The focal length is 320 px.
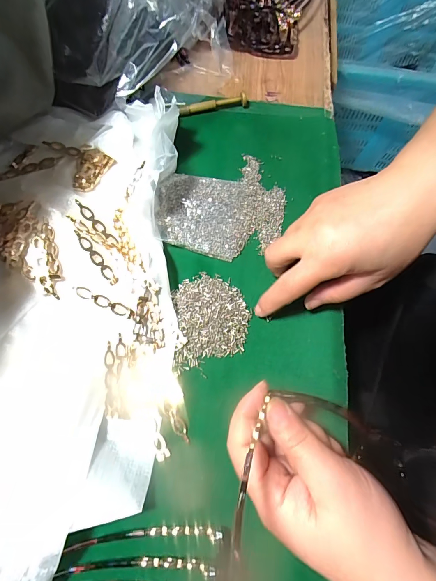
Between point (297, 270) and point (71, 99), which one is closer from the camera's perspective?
point (297, 270)

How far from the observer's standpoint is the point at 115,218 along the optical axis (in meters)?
0.286

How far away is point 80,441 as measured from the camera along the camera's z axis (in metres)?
0.233

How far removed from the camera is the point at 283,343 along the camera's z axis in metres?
0.275

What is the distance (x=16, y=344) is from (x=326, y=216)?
0.237m

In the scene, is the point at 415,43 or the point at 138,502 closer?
the point at 138,502

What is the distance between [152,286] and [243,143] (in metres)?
0.187

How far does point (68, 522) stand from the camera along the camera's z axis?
0.698 feet

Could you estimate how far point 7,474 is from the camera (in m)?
0.211

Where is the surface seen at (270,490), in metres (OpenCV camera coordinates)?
(0.029, 0.109, 0.186)

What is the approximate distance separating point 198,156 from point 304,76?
17.8 cm

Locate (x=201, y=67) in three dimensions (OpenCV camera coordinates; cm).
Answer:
(-1.9, -27.0, 37.4)

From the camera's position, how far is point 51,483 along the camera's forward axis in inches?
8.62

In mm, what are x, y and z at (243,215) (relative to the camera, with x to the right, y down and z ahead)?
(25, -74, 308)

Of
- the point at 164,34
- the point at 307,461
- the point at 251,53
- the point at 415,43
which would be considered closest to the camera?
the point at 307,461

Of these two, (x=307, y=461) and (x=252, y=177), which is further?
(x=252, y=177)

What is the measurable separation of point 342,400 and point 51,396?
0.215m

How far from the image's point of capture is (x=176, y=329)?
0.887ft

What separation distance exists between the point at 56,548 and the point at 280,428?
0.513ft

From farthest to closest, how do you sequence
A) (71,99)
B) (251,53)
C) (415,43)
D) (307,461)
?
(415,43), (251,53), (71,99), (307,461)

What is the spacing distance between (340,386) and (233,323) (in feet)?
0.318

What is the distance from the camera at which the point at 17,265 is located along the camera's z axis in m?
0.250

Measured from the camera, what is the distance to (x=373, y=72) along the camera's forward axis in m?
0.639
